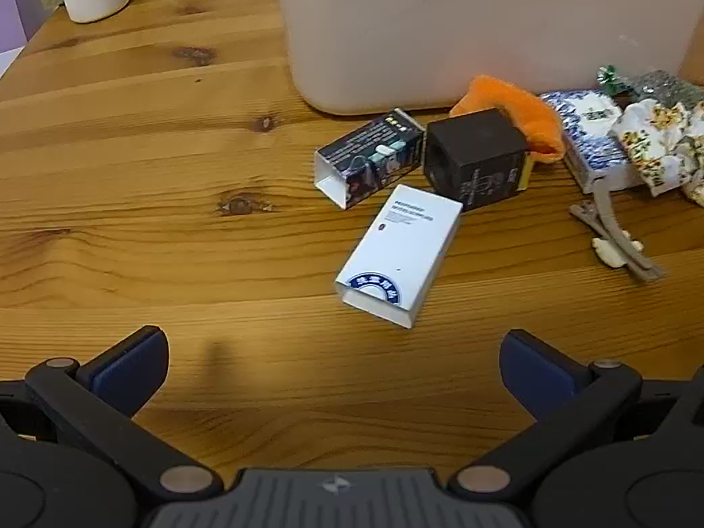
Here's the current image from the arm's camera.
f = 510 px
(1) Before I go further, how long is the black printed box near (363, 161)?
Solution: It's 5.9 centimeters long.
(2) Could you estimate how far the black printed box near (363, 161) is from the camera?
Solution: It's about 22.8 centimeters away.
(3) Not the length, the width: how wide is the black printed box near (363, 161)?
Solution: I'd put it at 3.1 centimeters.
